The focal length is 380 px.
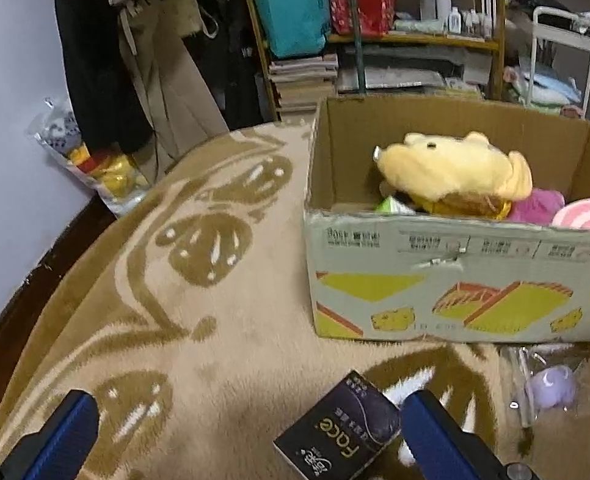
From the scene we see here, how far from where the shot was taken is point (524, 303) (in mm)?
196

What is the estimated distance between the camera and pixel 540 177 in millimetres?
284

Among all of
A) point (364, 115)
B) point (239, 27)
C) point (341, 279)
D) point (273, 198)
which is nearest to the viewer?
point (341, 279)

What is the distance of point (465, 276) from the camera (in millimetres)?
187

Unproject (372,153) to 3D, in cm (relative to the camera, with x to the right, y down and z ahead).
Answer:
(6.5, -7.2, 30.1)

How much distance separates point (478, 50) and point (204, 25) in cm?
78.6

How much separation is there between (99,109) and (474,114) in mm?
885

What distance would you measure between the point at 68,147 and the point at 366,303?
3.211 ft

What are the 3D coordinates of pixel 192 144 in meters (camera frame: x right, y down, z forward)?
(-0.301, -0.294, 1.081)

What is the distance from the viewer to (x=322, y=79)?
99.5 cm

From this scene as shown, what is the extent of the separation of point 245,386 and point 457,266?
0.153 meters

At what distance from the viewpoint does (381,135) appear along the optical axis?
289 millimetres

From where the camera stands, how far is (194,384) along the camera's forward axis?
0.789 feet

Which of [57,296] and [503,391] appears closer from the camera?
[503,391]

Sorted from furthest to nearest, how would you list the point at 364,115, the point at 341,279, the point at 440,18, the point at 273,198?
the point at 440,18
the point at 273,198
the point at 364,115
the point at 341,279

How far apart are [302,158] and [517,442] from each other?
0.368m

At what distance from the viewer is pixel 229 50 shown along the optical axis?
1037mm

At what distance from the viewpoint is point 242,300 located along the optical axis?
0.955 ft

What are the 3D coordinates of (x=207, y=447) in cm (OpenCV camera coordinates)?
(-5.3, 12.8, 20.4)

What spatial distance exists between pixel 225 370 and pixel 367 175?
0.644 ft

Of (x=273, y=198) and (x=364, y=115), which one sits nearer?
(x=364, y=115)

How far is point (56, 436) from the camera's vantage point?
6.8cm

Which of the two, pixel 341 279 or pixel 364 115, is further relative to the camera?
pixel 364 115
